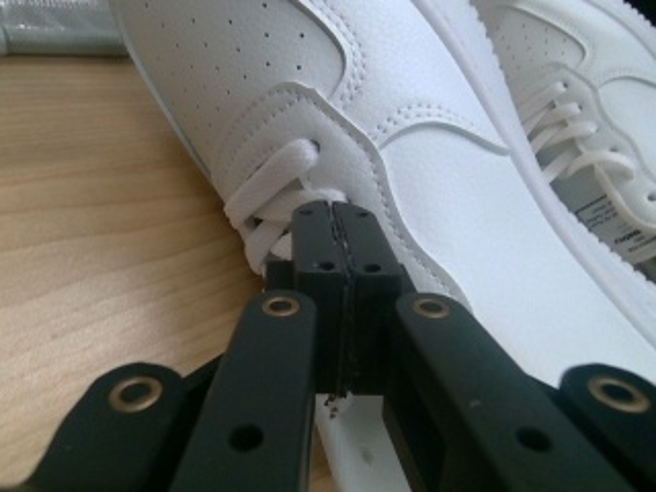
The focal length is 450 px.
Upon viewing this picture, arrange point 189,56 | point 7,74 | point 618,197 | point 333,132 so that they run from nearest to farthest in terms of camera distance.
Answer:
point 333,132
point 189,56
point 7,74
point 618,197

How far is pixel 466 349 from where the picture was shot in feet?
0.221

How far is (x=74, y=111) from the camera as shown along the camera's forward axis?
0.172 metres

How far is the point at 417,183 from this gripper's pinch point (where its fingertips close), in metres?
0.031

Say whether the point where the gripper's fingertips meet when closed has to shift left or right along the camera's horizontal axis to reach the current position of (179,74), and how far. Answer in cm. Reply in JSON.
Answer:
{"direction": "left", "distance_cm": 4.9}

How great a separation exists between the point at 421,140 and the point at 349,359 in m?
0.066

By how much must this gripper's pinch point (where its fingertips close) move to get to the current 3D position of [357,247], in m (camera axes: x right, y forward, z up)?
(0.008, -0.013, -0.005)

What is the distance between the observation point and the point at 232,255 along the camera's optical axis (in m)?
0.177

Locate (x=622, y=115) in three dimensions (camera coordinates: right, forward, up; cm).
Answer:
(16.1, 25.2, 7.1)

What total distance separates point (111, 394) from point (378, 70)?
11.4 centimetres

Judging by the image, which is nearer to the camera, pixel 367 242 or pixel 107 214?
pixel 367 242

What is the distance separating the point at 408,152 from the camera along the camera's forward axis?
122mm

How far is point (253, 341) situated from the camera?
68 mm

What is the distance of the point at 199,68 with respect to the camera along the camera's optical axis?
14.3 centimetres

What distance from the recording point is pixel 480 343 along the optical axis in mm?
69

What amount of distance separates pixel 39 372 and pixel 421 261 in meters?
0.113

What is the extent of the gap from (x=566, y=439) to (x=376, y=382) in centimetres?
4.1

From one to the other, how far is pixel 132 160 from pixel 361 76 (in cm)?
10.0

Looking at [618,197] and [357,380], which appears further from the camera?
[618,197]

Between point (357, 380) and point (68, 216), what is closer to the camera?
point (357, 380)

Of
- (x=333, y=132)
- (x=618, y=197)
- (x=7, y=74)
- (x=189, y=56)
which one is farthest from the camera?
(x=618, y=197)

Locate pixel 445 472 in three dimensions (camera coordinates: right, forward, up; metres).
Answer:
(0.016, 0.060, -0.030)

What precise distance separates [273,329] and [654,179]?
249mm

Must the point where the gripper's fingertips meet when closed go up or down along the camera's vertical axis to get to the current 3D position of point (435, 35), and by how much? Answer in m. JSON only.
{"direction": "up", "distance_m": 0.063}

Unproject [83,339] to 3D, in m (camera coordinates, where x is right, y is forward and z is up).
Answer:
(-0.077, 0.134, -0.029)

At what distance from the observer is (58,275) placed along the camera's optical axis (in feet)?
0.457

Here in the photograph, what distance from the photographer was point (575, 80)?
262 millimetres
